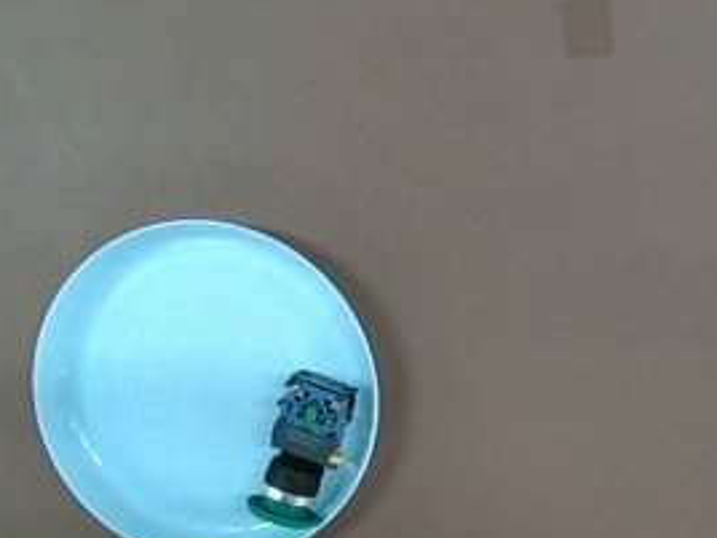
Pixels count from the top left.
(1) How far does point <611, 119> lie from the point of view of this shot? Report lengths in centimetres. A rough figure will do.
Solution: about 53 centimetres
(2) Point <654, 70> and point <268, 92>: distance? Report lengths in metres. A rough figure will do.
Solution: about 0.20 metres
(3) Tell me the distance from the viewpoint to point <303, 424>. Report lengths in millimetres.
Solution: about 538 millimetres
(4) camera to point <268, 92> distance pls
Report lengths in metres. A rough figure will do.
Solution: about 0.57 metres
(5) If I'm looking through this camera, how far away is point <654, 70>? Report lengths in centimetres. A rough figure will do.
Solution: about 52 centimetres
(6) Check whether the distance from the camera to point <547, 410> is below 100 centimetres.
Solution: yes
